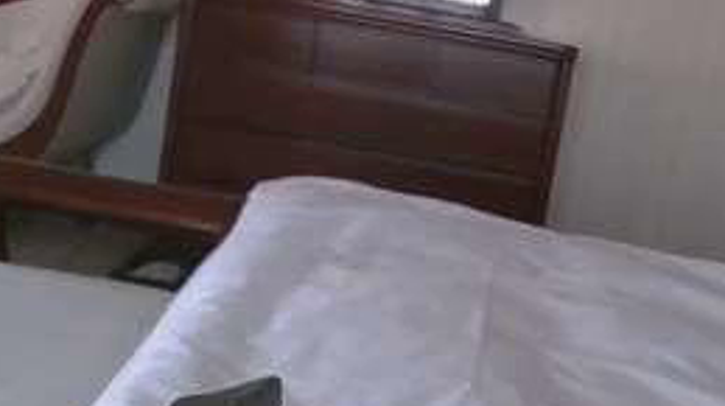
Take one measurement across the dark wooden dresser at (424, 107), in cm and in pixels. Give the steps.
Actual span ≈ 114.4 cm
Edges: (175, 77), (561, 125)
Span in the image = √((561 − 175)² + (125 − 77)²) = 389 px
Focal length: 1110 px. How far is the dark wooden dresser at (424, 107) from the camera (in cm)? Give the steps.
Depth = focal length × actual span / span in the image = 1110 × 114.4 / 389 = 326.4 cm
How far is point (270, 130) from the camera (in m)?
3.26
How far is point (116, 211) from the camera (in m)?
1.75
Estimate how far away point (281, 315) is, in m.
1.16
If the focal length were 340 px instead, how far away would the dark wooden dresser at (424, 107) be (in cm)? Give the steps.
Depth = focal length × actual span / span in the image = 340 × 114.4 / 389 = 100.0 cm
